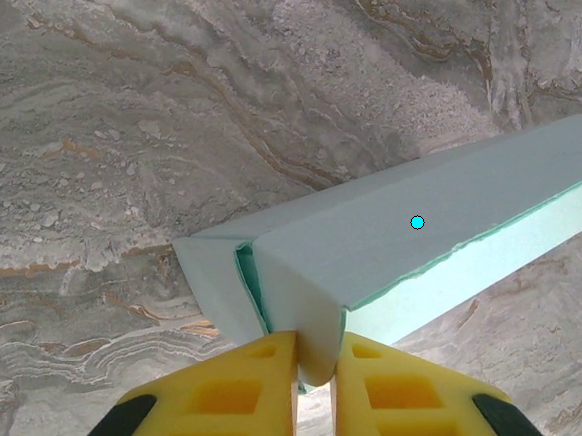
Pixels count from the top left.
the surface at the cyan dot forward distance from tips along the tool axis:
1.9 cm
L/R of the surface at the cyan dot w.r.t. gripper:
right
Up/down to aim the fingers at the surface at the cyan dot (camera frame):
up
